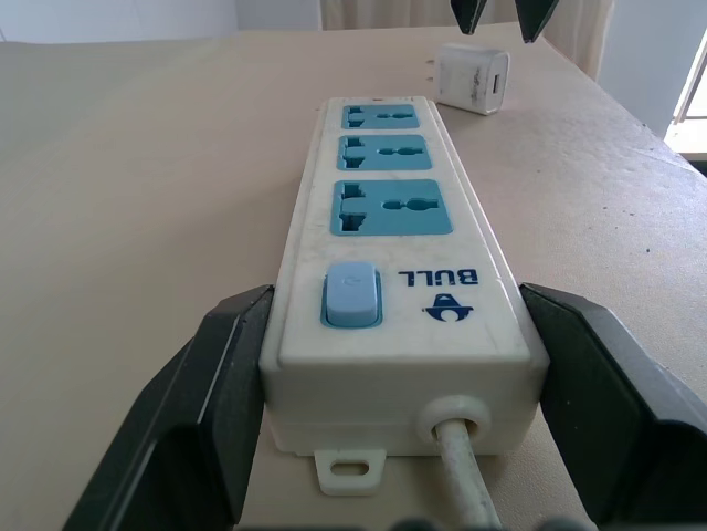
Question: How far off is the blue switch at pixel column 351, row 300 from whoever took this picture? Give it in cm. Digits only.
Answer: 8.9

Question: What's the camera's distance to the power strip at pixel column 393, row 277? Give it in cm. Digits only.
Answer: 10.0

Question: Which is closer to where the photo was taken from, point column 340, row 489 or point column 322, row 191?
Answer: point column 340, row 489

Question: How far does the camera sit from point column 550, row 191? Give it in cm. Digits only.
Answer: 19.1

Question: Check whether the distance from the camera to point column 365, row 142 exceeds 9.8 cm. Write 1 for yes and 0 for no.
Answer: 1

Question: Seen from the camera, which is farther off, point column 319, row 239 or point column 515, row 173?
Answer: point column 515, row 173

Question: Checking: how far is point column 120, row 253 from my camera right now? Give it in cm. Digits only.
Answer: 17.1

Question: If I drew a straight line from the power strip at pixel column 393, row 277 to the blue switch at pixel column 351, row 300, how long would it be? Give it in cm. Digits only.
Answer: 1.6

